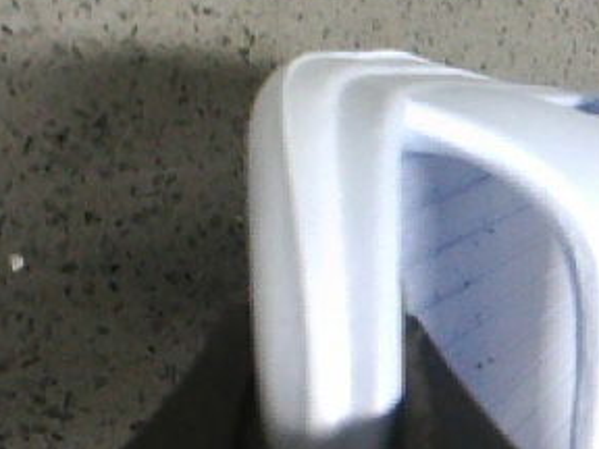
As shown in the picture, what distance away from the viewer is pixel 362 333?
0.11 m

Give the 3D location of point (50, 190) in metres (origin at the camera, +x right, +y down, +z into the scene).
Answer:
(-0.049, -0.007, 0.202)

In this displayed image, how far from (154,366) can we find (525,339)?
0.08m

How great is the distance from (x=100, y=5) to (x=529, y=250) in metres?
0.10

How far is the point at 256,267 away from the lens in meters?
0.12

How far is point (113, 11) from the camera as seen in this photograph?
8.49 inches

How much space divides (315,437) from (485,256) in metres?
0.08

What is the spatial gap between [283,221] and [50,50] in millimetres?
109

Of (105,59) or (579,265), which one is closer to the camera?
(579,265)

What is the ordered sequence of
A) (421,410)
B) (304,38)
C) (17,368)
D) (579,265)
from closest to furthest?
(421,410) → (579,265) → (17,368) → (304,38)

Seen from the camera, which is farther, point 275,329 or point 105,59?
point 105,59

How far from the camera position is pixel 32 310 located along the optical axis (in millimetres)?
197

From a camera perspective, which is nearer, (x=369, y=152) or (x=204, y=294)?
(x=369, y=152)

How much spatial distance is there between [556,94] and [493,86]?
0.05 meters

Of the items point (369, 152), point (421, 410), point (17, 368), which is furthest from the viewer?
point (17, 368)

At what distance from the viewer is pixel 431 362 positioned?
111mm

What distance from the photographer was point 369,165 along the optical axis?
0.407 feet

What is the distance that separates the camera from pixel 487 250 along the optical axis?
17.4cm

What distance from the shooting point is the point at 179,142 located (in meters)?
0.22

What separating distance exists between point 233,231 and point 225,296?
0.57 inches

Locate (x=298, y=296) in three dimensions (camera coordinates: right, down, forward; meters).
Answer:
(0.000, 0.008, 0.108)

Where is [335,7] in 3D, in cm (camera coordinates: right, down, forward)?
(0.9, -5.5, 25.4)

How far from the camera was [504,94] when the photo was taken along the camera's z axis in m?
0.16
